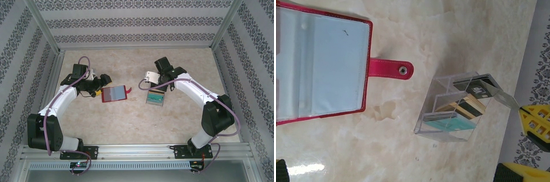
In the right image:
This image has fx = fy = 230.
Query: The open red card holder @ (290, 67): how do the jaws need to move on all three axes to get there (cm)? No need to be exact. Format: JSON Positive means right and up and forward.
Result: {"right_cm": -9, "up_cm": 1, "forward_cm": 11}
